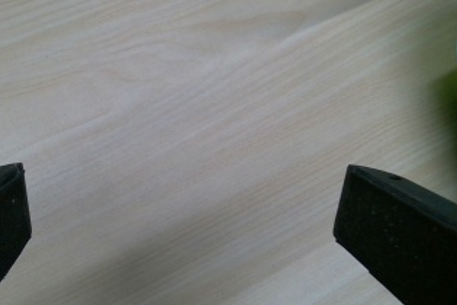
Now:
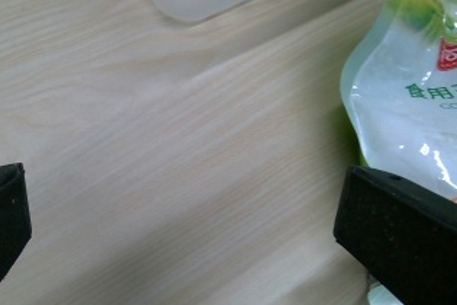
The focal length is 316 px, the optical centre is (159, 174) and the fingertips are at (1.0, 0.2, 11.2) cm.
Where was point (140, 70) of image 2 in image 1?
[229, 30]
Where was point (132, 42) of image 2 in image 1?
[221, 2]
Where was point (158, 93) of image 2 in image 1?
[248, 53]
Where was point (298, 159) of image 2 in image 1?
[395, 126]
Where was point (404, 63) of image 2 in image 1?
out of view
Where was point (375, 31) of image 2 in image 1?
out of view
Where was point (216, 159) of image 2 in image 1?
[309, 121]
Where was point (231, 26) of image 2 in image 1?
out of view
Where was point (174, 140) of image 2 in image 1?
[265, 100]
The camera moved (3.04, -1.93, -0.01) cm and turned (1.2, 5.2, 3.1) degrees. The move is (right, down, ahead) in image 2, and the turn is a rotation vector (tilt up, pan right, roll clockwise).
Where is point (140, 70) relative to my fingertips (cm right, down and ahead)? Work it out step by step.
Same point in image 1: (229, 30)
Lens distortion: small
With the camera's turn undone = (229, 30) rotated by (-1.2, -5.2, -3.1) degrees = (191, 37)
Parallax in x = 191 - 140 = 51 px
Pixels from centre = 191 - 159 = 32 px
Depth = (focal length × move right - pixels from centre × move ahead) / parallax = (316 × 3.04 - 32 × (-0.01)) / 51 = (960.64 - (-0.32)) / 51 = 960.96 / 51 = 18.8 cm
Right of the camera = (x - centre x) × depth / focal length = (140 - 159) × 18.8 / 316 = -1.1 cm
Down from the camera = (y - centre y) × depth / focal length = (70 - 174) × 18.8 / 316 = -6.2 cm
From the fingertips = (right, down, depth) - fingertips = (-1.1, -6.2, 18.8) - (1.0, 0.2, 11.2) = (-2.1, -6.4, 7.6) cm
Between the fingers? no
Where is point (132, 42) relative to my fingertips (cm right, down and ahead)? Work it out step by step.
Same point in image 1: (221, 2)
Lens distortion: small
With the camera's turn undone = (221, 2) rotated by (-1.2, -5.2, -3.1) degrees = (182, 10)
Parallax in x = 182 - 132 = 50 px
Pixels from centre = 182 - 159 = 23 px
Depth = (focal length × move right - pixels from centre × move ahead) / parallax = (316 × 3.04 - 23 × (-0.01)) / 50 = (960.64 - (-0.23)) / 50 = 960.87 / 50 = 19.2 cm
Right of the camera = (x - centre x) × depth / focal length = (132 - 159) × 19.2 / 316 = -1.6 cm
Down from the camera = (y - centre y) × depth / focal length = (42 - 174) × 19.2 / 316 = -8.0 cm
From the fingertips = (right, down, depth) - fingertips = (-1.6, -8.0, 19.2) - (1.0, 0.2, 11.2) = (-2.6, -8.2, 8.0) cm
Between the fingers? no
